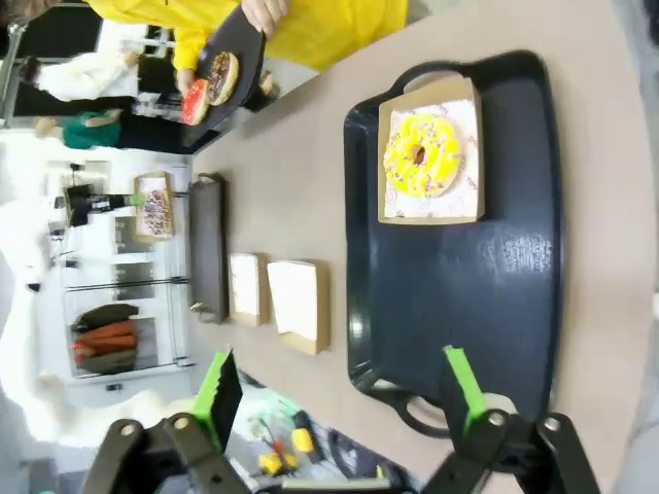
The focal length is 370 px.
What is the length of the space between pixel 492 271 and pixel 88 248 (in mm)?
4300

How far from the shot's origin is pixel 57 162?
319.3cm

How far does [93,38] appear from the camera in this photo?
9.893 ft

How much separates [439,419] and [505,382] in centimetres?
10.2

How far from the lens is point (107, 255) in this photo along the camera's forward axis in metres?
3.712

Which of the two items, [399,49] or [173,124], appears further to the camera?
[173,124]

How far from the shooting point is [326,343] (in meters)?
0.581

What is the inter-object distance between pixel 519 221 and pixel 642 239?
123 millimetres

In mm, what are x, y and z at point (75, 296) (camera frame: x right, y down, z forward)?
(-2825, 466, 3457)

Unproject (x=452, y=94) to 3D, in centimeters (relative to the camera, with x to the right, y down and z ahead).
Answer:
(12.4, -16.4, 34.3)

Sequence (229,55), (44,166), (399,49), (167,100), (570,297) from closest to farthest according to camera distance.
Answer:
1. (570,297)
2. (399,49)
3. (229,55)
4. (167,100)
5. (44,166)

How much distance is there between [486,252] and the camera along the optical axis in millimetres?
357

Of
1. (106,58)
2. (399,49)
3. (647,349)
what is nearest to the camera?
(647,349)

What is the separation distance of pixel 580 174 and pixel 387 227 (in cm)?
24.5

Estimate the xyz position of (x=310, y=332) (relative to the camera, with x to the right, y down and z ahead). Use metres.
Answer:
(-0.032, 0.125, 0.588)

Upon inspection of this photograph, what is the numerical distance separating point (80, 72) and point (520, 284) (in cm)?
239.4

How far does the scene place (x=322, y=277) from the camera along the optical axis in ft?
1.873

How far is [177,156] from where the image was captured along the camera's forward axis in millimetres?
4046

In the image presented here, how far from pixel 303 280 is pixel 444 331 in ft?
0.857

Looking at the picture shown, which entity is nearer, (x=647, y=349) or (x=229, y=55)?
(x=647, y=349)

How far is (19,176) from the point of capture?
293.3cm

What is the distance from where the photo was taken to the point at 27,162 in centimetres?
297.5

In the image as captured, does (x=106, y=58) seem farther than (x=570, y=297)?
Yes
